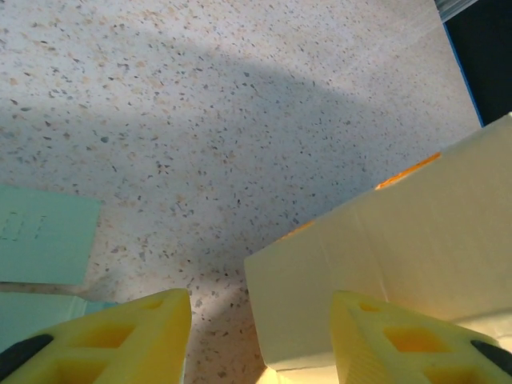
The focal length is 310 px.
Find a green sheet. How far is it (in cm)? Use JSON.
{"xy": [46, 227], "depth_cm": 12.3}
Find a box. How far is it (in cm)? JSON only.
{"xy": [422, 243], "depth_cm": 10.3}
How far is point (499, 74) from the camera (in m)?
0.546
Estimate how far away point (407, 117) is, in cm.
35.6
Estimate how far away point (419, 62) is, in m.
0.429
